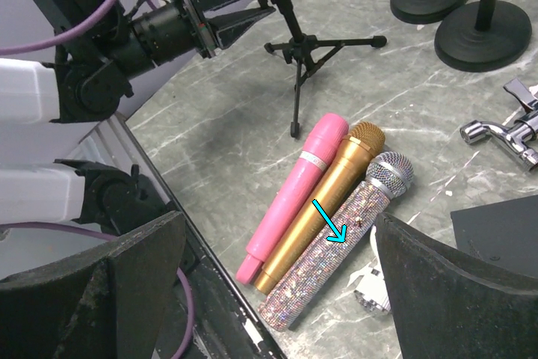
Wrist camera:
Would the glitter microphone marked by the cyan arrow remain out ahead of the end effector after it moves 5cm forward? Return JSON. {"answer": true}
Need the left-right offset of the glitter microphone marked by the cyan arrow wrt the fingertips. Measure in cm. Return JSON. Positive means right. {"right_cm": 6.0}
